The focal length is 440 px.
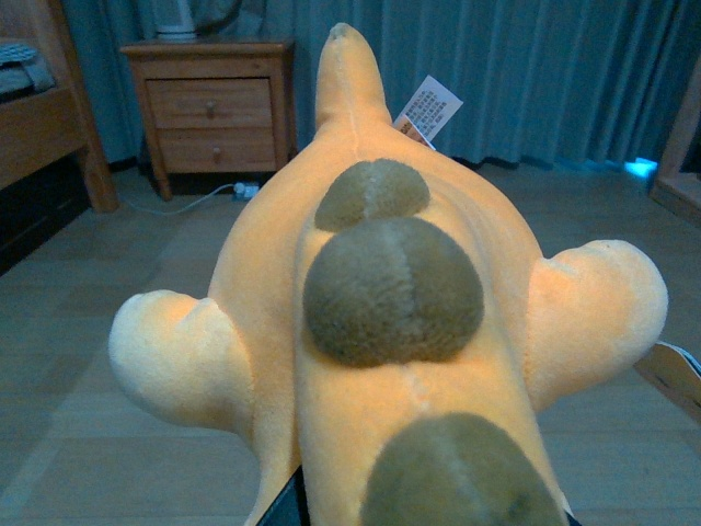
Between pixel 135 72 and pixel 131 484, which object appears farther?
pixel 135 72

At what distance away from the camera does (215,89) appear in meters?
1.297

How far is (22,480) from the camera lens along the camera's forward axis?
0.666 metres

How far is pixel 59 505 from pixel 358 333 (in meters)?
0.790

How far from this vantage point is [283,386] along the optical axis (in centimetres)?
10.7

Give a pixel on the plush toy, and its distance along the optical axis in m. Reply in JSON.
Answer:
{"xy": [383, 308], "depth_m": 0.060}

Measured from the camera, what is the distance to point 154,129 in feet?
4.449

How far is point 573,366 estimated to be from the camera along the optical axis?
0.408 ft

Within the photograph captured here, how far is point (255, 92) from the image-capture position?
1.300m

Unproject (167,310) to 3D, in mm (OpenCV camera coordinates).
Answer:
(-55, 13, 130)

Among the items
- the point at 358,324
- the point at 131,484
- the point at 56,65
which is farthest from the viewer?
the point at 56,65

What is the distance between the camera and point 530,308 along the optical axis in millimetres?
123

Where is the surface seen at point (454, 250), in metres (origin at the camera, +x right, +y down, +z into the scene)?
(0.016, -0.003, 0.066)

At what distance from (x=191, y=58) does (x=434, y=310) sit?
1.423 meters

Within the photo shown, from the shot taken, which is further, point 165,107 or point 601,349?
point 165,107

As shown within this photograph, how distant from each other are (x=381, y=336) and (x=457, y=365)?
13 millimetres

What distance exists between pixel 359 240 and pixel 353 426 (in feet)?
0.086

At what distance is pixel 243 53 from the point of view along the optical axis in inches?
48.89
